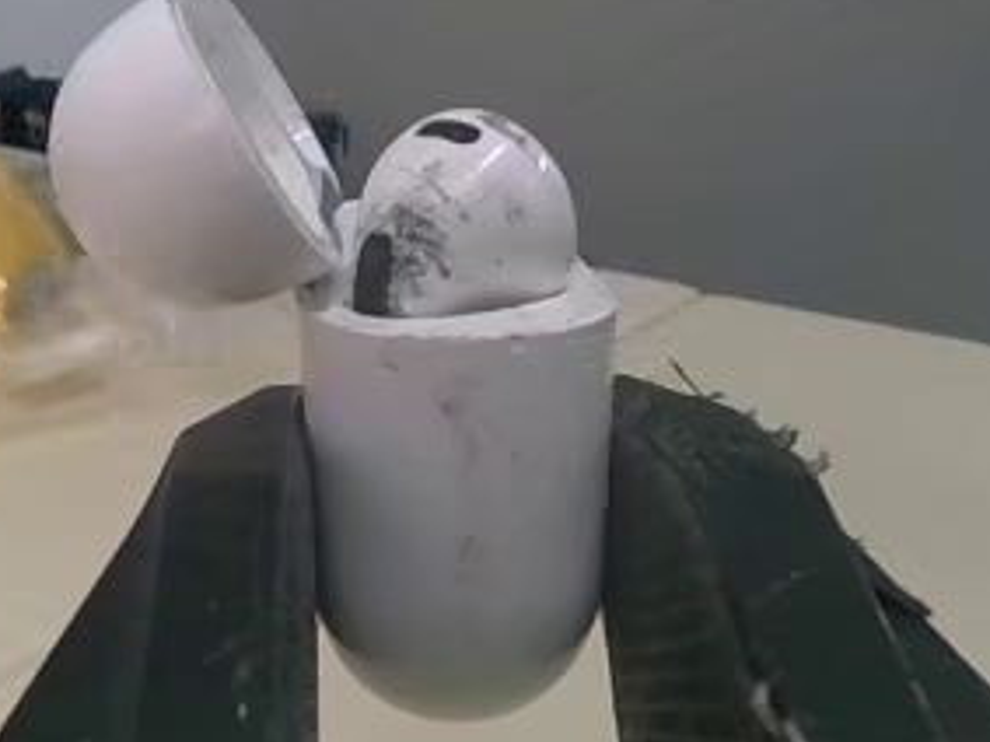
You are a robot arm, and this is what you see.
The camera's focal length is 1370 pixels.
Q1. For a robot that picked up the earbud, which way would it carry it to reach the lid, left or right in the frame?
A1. left

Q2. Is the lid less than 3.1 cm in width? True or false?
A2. true

